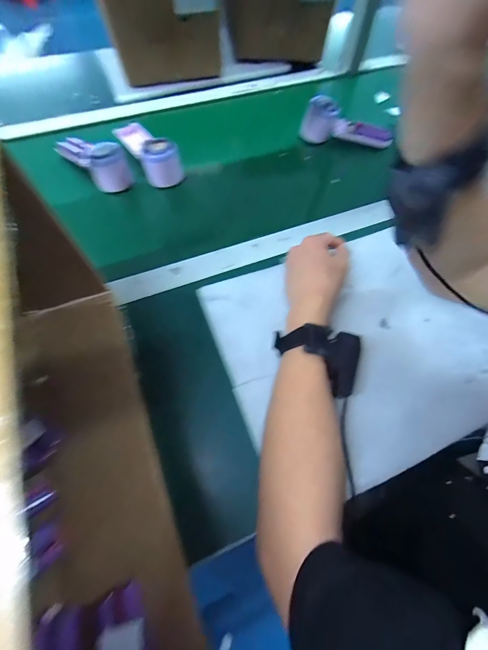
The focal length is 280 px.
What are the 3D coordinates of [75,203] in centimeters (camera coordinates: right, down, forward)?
(-29.1, -21.1, 49.2)

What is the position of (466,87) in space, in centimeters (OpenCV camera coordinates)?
(11.8, -12.6, 15.1)

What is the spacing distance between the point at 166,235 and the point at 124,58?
0.387 m

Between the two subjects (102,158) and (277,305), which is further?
(102,158)

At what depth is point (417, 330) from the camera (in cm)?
36.2

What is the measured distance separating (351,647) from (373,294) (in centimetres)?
34.2

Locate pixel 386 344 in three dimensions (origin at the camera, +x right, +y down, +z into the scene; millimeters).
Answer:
(173, 24, 346)

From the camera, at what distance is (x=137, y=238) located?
552 mm

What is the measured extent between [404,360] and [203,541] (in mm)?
284

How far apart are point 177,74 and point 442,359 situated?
0.760m

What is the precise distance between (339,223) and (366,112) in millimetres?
478

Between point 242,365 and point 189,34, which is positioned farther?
point 189,34

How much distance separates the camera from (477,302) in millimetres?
286

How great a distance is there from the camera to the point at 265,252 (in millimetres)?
430

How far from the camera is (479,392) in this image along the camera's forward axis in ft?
1.044

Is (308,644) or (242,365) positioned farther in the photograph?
(242,365)

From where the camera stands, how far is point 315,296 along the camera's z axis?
32.5 cm

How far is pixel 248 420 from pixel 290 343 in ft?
0.308

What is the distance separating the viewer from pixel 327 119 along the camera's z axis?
0.515 meters

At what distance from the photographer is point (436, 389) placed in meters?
0.314

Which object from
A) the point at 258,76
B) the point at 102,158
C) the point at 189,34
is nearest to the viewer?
the point at 102,158

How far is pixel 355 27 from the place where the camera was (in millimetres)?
611

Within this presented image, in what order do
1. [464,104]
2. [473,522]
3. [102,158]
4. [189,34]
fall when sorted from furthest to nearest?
1. [189,34]
2. [102,158]
3. [473,522]
4. [464,104]
